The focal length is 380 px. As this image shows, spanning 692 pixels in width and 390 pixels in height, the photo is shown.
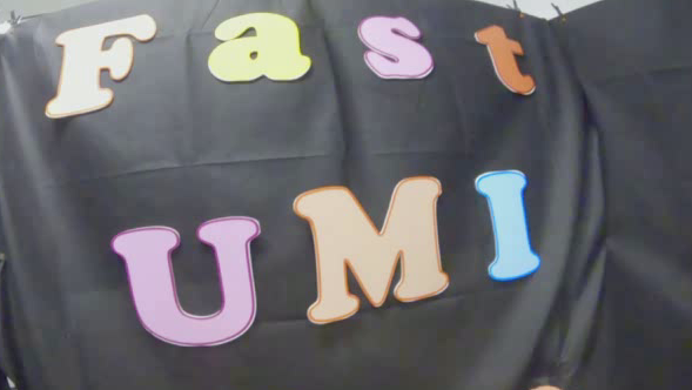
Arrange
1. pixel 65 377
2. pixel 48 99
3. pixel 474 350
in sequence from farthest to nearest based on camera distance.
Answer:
pixel 474 350 > pixel 48 99 > pixel 65 377

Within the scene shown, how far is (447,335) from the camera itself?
892 millimetres

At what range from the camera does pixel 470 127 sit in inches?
39.88

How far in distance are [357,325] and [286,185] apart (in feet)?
1.33

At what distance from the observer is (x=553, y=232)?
101.2cm

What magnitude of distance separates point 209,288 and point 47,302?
38.7 centimetres

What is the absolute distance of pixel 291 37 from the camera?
36.37 inches

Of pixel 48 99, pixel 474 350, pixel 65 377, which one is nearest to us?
pixel 65 377

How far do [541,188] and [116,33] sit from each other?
125.0 cm

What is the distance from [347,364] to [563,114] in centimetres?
108.2

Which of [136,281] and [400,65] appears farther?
[400,65]

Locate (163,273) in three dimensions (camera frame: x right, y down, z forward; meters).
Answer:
(-0.388, 0.186, 0.741)

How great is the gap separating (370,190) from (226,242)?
0.36 meters

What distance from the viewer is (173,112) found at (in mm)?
805

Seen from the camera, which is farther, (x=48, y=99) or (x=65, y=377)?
(x=48, y=99)

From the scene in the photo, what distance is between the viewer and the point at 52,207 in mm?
684

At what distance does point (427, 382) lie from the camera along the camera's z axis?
2.829 ft

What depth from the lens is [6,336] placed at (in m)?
0.55

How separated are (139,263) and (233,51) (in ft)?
2.07

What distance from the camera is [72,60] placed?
75.3cm

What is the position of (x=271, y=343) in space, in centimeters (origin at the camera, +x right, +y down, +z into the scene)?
(-15.7, 37.8, 78.5)

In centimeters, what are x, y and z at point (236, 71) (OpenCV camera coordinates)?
(-24.5, -35.4, 86.8)

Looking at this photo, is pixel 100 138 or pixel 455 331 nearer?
pixel 100 138
